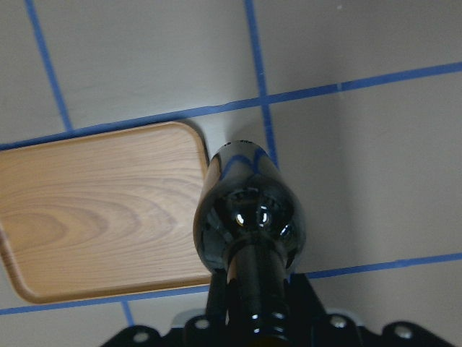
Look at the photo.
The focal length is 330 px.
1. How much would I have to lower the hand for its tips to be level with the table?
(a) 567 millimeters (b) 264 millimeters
b
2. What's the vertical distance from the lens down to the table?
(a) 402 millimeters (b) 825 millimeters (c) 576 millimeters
a
